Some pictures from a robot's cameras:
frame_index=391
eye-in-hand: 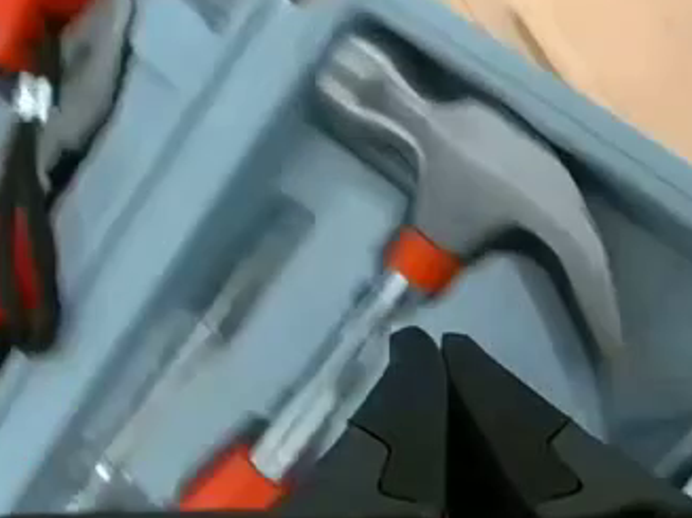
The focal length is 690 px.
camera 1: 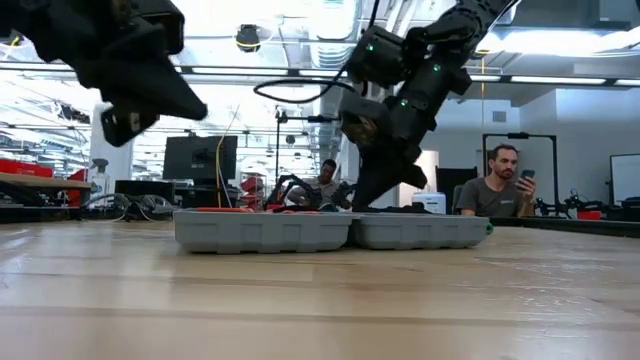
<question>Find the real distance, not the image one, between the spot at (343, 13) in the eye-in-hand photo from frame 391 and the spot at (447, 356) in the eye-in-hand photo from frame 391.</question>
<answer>~2.5 in.</answer>
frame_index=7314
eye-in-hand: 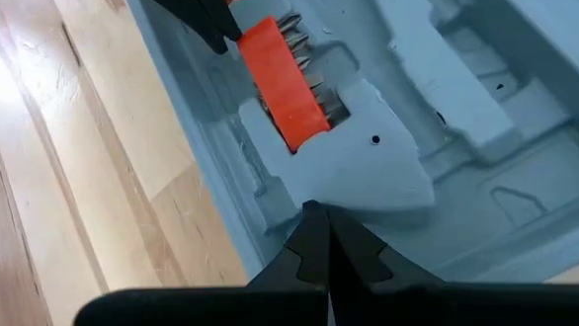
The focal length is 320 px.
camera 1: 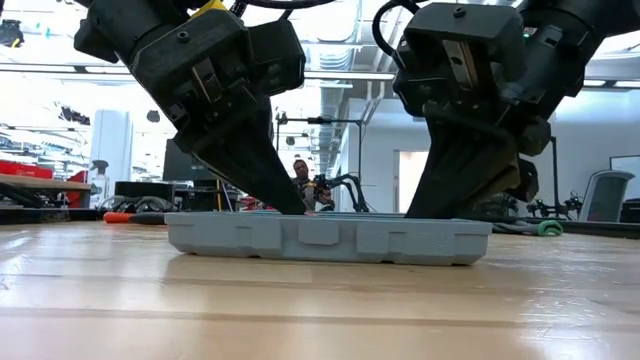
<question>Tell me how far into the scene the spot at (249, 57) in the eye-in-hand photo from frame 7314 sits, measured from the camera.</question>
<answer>~4.7 in.</answer>
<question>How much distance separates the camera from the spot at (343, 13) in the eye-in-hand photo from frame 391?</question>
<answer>~4.8 in.</answer>
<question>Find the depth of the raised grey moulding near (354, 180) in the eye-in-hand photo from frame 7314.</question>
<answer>~4.0 in.</answer>
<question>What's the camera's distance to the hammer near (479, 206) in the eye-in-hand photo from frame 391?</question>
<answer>~4.4 in.</answer>
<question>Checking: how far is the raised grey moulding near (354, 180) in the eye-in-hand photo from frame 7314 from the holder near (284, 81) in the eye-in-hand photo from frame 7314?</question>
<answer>~1.7 in.</answer>
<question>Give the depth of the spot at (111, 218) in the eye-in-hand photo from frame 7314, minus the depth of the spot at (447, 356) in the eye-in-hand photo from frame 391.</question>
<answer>2.9 in.</answer>
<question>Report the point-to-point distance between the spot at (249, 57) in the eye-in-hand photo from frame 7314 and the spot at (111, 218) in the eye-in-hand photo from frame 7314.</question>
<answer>~4.6 in.</answer>
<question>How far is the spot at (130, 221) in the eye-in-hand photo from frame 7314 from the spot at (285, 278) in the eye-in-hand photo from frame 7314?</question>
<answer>~5.2 in.</answer>
